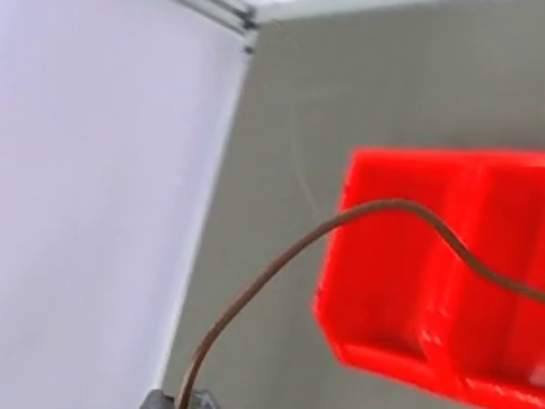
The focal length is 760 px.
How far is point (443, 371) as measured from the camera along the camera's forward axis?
559mm

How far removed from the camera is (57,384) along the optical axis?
2.889ft

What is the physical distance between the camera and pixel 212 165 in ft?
3.04

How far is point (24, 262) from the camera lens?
840 millimetres

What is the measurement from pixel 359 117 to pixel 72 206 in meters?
0.34

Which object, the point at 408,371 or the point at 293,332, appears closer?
the point at 408,371

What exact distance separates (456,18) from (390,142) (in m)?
0.12

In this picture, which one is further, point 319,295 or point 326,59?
point 326,59

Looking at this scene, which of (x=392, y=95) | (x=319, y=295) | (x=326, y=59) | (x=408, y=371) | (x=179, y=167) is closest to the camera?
(x=408, y=371)

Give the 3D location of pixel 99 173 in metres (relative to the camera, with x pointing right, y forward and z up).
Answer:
(-0.204, 0.891, 0.036)

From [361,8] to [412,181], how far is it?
10.39 inches

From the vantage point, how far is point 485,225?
0.56 meters

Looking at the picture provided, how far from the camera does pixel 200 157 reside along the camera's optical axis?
3.116ft

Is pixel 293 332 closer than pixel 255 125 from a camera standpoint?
Yes

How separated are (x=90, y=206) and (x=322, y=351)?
34.2cm

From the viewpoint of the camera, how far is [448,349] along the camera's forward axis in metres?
0.55

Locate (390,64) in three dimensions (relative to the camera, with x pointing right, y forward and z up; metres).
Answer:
(0.111, 0.761, 0.131)

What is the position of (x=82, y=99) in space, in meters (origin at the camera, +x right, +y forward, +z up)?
(-0.217, 0.867, 0.118)

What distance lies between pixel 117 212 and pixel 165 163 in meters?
0.09

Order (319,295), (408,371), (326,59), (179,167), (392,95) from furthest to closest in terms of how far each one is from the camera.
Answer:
(179,167), (326,59), (392,95), (319,295), (408,371)

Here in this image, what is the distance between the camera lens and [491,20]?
68.9 centimetres

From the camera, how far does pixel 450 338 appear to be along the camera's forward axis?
54.6 cm

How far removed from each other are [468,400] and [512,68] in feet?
0.91
